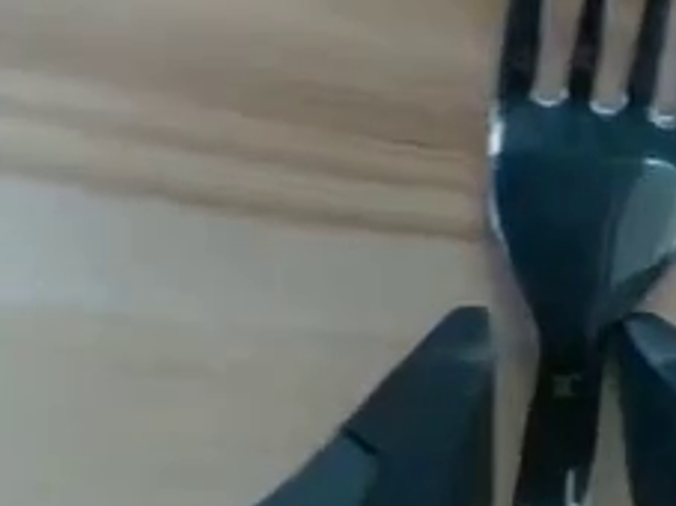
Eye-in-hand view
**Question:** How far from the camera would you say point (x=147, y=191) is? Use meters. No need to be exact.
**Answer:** 0.11

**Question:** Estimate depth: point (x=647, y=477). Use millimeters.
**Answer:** 89

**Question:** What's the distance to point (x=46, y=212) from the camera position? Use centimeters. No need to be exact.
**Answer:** 12

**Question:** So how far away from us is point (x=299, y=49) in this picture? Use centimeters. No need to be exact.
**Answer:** 11

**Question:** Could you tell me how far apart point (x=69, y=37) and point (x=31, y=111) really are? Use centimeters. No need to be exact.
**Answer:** 1

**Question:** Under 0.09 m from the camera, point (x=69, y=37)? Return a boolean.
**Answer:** False

